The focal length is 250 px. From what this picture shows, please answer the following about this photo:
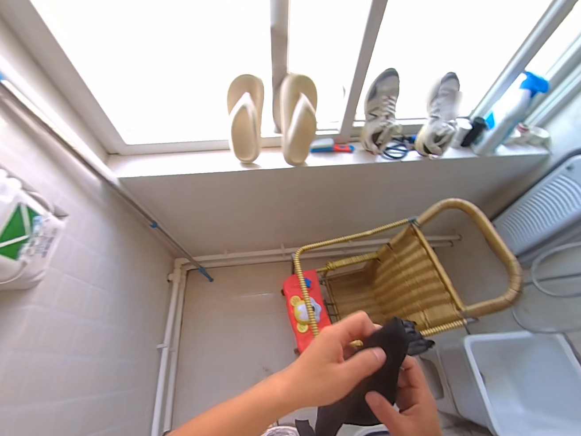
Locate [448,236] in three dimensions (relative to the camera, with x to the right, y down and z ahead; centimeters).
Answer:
(90.2, 10.7, 142.4)

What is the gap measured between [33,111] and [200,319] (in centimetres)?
106.6

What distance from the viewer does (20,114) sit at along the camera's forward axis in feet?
1.747

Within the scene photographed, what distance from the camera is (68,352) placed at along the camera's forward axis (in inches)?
24.29

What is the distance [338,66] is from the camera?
73.2 cm

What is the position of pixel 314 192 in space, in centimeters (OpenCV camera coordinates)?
(11.3, -12.2, 119.1)

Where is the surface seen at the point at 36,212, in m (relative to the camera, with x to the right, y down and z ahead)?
(-0.547, -0.012, 0.537)

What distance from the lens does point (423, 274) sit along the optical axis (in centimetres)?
84.4

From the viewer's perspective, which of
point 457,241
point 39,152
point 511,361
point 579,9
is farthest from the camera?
point 457,241

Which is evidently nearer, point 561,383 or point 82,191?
point 82,191

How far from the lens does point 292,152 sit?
0.760 meters

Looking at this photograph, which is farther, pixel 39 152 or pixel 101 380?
pixel 101 380

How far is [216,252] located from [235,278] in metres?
0.228

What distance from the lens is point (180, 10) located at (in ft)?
2.425

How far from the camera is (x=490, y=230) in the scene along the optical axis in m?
0.656

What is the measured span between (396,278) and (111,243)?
39.85 inches

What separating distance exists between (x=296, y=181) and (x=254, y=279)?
0.596 meters

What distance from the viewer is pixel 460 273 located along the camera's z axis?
54.23 inches

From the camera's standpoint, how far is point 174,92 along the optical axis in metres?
0.812

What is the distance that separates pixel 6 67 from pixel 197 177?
25.94 inches

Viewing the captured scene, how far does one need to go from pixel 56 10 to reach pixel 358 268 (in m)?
1.294

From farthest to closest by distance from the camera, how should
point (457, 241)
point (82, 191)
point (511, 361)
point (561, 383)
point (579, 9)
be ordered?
1. point (457, 241)
2. point (511, 361)
3. point (561, 383)
4. point (579, 9)
5. point (82, 191)

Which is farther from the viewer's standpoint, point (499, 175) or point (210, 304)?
point (210, 304)
